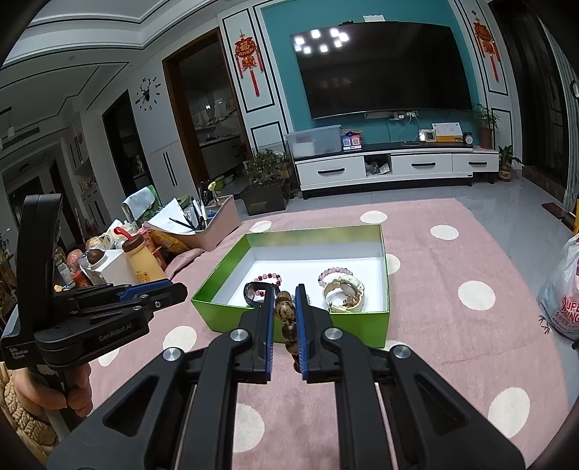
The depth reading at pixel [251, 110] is 6.6 ft.
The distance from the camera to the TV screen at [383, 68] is 4.8 ft.
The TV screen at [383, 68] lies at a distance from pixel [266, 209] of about 5.7 ft.
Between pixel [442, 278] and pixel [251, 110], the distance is 7.4 ft.
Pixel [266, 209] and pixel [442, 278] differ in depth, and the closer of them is pixel [442, 278].
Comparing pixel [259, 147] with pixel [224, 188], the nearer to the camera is pixel [259, 147].
